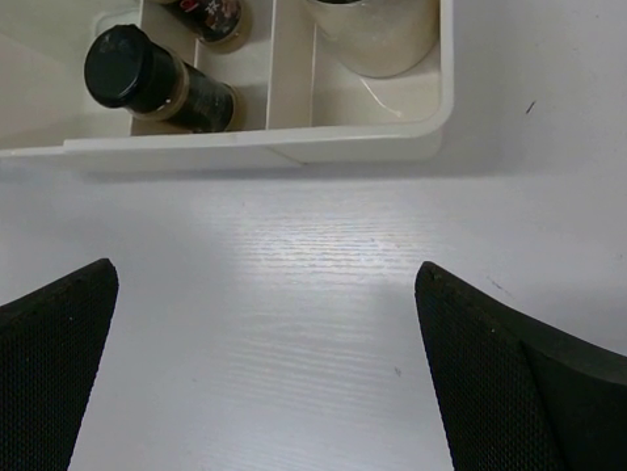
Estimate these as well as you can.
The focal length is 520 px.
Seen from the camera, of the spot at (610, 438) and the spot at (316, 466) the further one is the spot at (316, 466).
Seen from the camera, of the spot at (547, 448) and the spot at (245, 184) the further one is the spot at (245, 184).
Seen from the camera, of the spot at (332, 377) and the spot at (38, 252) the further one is the spot at (38, 252).
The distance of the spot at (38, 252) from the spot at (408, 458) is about 0.305 metres.
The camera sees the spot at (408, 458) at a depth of 0.290 metres.
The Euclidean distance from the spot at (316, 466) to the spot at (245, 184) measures 0.176 metres.
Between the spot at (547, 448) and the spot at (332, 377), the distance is 0.236 metres.
